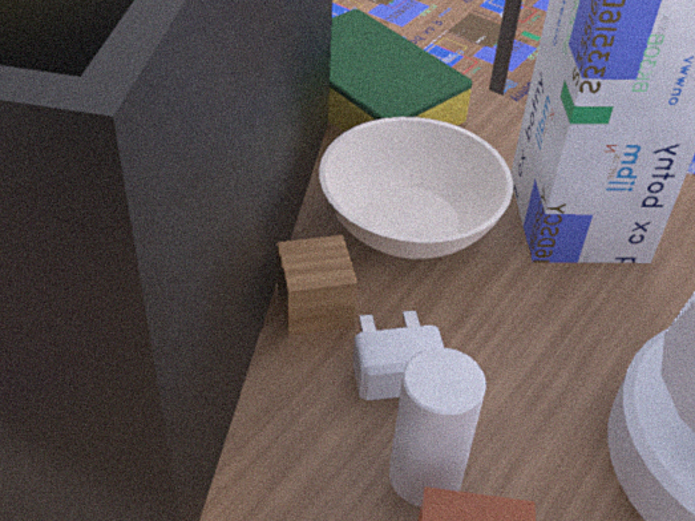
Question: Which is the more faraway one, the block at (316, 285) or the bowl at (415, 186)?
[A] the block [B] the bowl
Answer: B

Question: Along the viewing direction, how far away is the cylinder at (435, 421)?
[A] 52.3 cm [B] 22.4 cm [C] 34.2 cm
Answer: C

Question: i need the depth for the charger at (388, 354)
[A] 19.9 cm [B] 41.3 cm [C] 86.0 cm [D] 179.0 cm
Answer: B

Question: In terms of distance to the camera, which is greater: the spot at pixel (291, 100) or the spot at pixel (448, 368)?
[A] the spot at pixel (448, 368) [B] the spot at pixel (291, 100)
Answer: B

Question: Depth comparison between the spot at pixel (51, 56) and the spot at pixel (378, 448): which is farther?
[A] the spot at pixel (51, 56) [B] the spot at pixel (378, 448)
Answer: A

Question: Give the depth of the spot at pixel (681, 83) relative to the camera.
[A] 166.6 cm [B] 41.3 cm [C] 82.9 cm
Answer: B

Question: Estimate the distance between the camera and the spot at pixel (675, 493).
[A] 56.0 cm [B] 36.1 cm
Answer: B

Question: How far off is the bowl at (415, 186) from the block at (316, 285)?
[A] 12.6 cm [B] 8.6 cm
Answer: A

